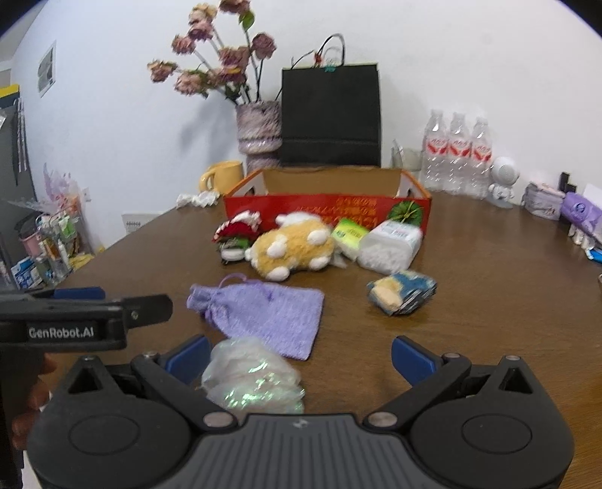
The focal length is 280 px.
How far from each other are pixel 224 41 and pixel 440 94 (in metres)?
0.699

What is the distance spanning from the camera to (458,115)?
1.853ft

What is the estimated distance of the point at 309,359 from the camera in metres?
0.243

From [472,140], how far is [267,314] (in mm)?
684

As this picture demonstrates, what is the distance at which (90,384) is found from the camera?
0.217 ft

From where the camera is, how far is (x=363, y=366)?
232 millimetres

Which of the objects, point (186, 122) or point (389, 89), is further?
point (186, 122)

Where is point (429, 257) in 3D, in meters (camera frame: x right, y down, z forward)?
(0.186, -0.019, 0.383)

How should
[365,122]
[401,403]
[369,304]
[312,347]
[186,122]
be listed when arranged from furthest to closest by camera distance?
1. [186,122]
2. [365,122]
3. [369,304]
4. [312,347]
5. [401,403]

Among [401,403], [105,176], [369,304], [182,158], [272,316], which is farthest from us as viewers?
[105,176]

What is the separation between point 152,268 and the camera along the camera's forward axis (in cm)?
39.8

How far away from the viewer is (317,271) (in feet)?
1.198

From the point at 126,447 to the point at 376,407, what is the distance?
0.194 m

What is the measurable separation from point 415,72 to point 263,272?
685mm

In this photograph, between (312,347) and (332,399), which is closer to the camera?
(332,399)

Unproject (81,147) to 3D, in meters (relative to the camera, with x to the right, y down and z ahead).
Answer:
(-1.293, -0.719, 1.128)

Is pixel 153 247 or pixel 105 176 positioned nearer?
pixel 153 247

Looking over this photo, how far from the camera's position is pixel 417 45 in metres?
0.523

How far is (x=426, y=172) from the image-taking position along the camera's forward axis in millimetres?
672

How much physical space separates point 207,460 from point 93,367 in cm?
5.6

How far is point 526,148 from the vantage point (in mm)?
546

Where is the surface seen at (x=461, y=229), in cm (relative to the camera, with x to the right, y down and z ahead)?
(30.5, -7.9, 47.2)

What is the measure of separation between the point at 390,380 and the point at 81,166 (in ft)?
6.118
